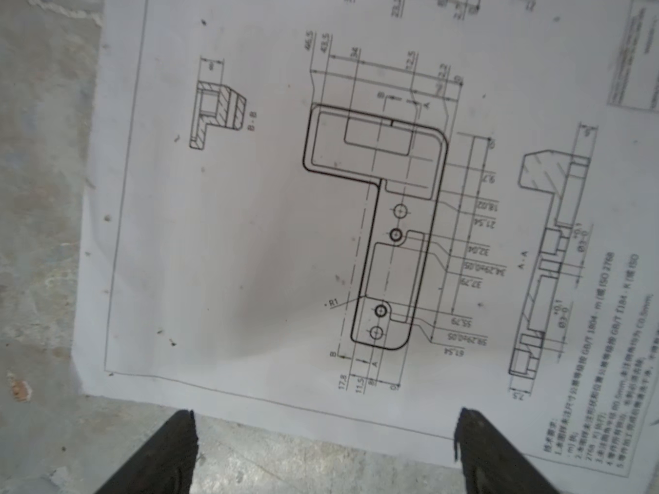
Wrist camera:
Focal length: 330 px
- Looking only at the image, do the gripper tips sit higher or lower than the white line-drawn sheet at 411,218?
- lower
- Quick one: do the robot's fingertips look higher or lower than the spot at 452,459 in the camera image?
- higher
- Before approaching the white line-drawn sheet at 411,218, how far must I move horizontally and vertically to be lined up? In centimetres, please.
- right: 3.2 cm; up: 4.1 cm
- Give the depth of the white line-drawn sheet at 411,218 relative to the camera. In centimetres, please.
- 11.6 cm
